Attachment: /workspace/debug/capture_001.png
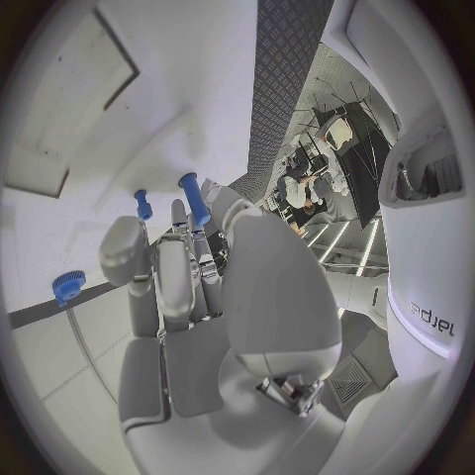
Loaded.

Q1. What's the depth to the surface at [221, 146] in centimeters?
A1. 12.8 centimeters

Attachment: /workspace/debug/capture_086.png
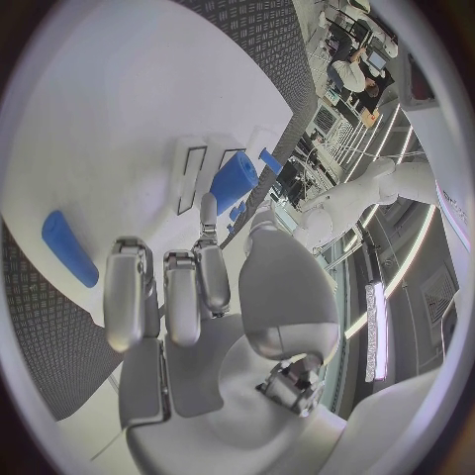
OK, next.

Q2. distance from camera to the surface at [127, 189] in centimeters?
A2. 7.1 centimeters

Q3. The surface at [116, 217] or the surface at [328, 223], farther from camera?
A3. The surface at [328, 223]

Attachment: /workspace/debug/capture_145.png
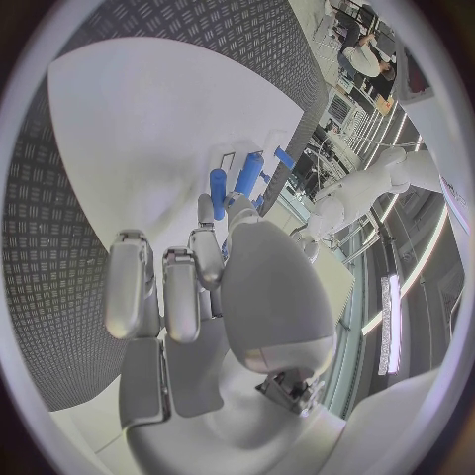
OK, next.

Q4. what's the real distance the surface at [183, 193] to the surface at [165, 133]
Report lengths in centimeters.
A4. 5.5 centimeters

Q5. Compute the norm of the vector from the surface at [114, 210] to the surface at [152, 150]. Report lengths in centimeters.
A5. 4.5 centimeters

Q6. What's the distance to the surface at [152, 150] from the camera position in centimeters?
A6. 7.5 centimeters

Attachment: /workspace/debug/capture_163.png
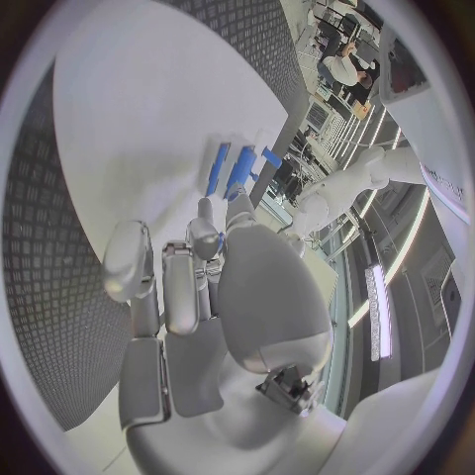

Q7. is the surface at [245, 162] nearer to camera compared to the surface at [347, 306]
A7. Yep

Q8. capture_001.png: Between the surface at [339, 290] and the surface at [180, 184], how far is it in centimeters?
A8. 45.8 centimeters

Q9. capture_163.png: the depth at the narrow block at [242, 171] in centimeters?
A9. 15.6 centimeters

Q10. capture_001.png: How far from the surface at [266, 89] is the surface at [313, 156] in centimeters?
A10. 230.0 centimeters

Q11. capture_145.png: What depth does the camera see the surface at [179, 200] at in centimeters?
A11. 12.7 centimeters

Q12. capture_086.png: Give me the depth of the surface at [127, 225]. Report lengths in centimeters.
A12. 8.7 centimeters

